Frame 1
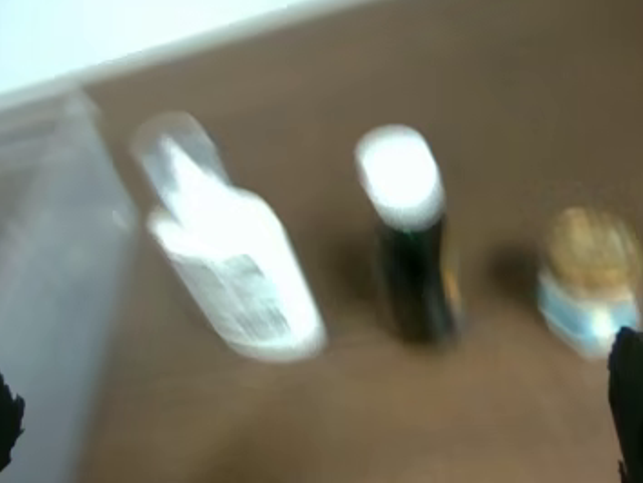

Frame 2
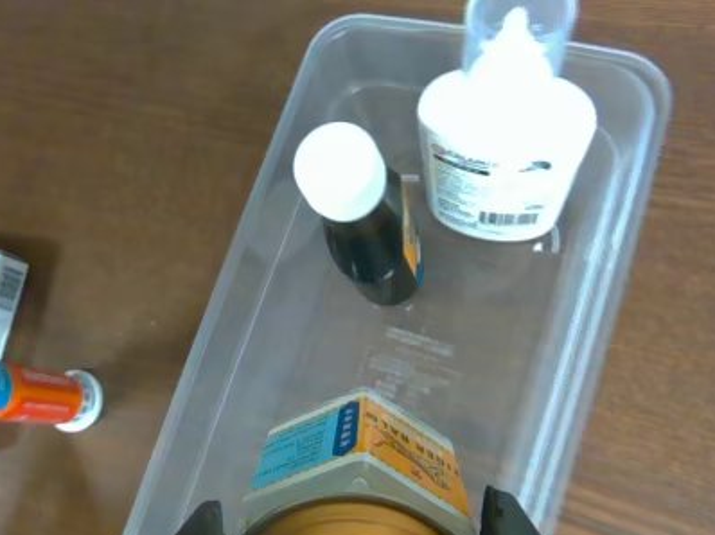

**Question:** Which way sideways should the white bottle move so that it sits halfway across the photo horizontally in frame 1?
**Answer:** right

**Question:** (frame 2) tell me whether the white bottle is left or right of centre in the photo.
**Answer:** right

